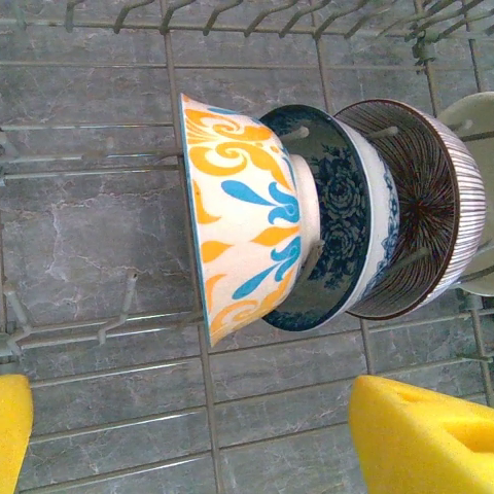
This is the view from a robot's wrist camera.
Give the sideways, vertical and forward/back distances from the fingertips to the dark floral bowl at [358, 203]. Use cm. No need to be exact.
7cm right, then 2cm up, then 9cm forward
Does pointing the jaws straight at the brown-patterned bowl at [431, 165] require an upward or a downward shift in the gripper camera image?
up
Along the gripper's forward direction, how far do the fingertips have left to the brown-patterned bowl at [431, 165], in cm? No need to be exact.
10cm
Would the gripper still be short of the dish rack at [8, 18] after advancing 10cm in the direction it points? True or false?
true
